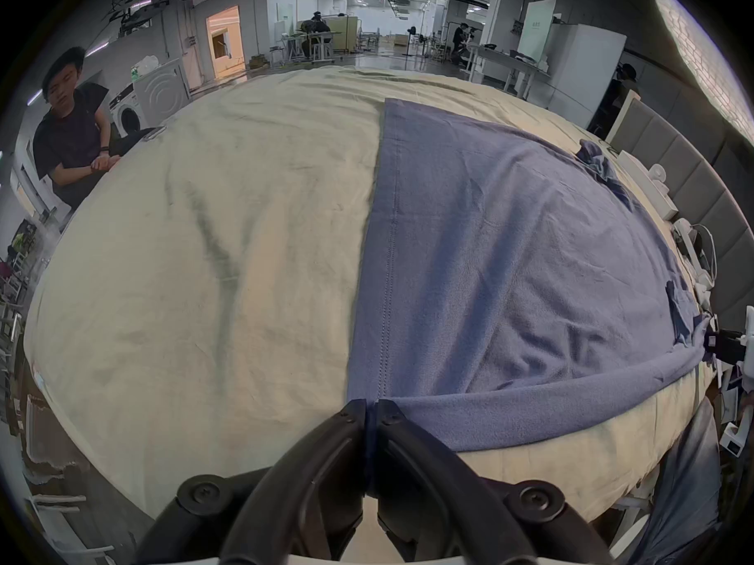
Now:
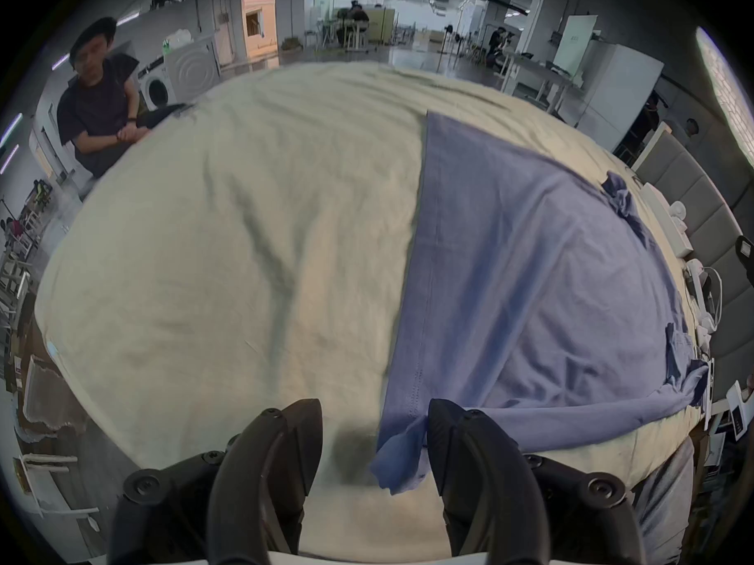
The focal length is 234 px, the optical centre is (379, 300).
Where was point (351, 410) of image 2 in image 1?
[308, 412]
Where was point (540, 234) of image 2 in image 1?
[515, 199]
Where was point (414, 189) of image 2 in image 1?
[370, 168]
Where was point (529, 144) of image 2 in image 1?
[495, 120]
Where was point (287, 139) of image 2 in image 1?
[244, 142]
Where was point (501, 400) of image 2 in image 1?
[490, 383]
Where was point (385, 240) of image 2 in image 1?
[338, 219]
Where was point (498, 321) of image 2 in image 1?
[478, 291]
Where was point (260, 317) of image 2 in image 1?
[208, 316]
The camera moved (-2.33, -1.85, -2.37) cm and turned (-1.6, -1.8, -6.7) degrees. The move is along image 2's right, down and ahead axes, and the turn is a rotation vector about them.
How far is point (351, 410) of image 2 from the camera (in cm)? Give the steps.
Match in image 1: (308, 412)
Lens distortion: too large to triangulate
Estimated depth ≈ 13.9 cm
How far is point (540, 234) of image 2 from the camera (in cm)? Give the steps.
Match in image 1: (515, 199)
Lens distortion: too large to triangulate
Estimated depth ≈ 21.9 cm
